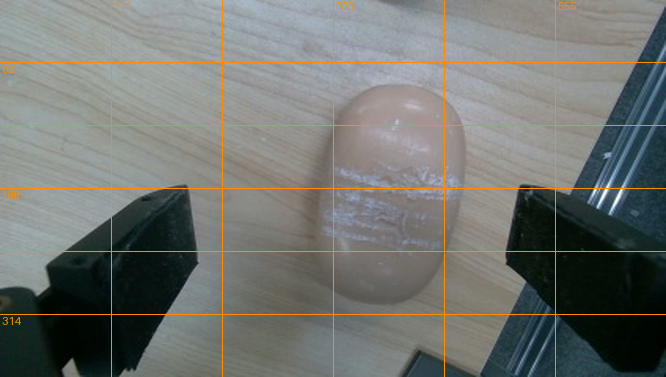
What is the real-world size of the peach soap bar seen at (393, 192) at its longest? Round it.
about 3 inches

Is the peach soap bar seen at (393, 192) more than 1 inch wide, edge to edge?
yes

